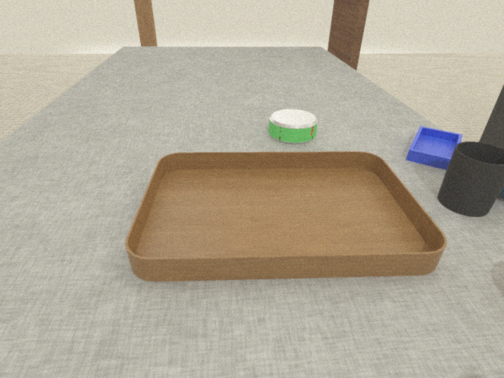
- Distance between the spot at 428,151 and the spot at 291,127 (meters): 0.227
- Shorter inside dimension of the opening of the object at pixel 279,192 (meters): 0.206
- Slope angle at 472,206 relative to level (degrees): 88
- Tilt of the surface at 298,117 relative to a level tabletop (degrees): 0
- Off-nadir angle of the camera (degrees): 57
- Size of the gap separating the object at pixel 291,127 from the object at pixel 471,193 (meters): 0.214
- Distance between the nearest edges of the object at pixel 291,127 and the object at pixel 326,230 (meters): 0.082
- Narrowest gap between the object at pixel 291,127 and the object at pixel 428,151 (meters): 0.152
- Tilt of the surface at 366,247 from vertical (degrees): 90
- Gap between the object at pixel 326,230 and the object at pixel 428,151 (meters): 0.078
